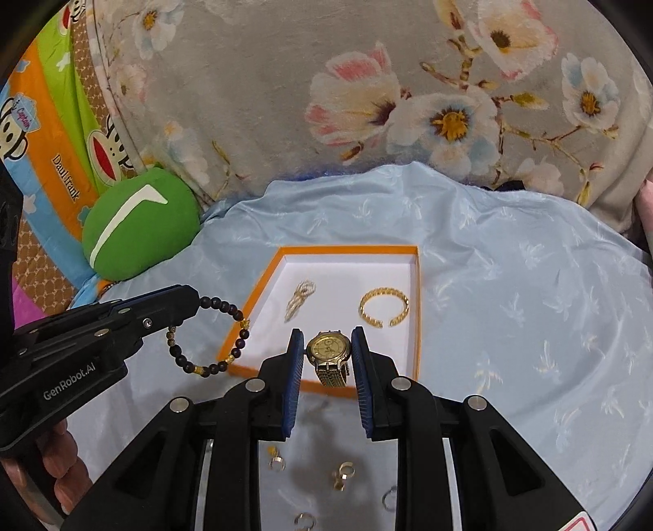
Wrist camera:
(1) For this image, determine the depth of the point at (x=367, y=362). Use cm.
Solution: Approximately 9.2 centimetres.
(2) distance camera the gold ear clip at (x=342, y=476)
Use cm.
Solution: Approximately 16.3 centimetres.
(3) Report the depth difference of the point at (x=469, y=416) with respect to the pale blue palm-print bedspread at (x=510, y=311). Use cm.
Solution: Looks like -19.3 centimetres.
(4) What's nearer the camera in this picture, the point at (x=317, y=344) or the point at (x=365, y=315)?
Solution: Looks like the point at (x=317, y=344).
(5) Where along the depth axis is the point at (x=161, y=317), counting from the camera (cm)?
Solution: 10.5 centimetres or so.
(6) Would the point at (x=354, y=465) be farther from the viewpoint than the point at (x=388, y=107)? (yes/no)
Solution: no
